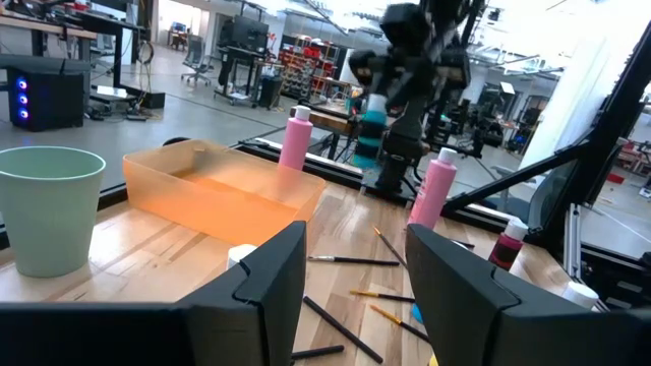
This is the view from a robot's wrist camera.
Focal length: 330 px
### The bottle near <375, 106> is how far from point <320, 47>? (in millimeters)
Just about 4053 millimeters.

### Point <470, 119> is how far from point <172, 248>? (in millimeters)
Just about 4135 millimeters.

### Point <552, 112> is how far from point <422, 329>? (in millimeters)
Just about 3760 millimeters.

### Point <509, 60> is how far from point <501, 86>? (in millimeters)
Just about 308 millimeters.

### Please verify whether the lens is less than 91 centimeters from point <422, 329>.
yes

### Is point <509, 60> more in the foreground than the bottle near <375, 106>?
no

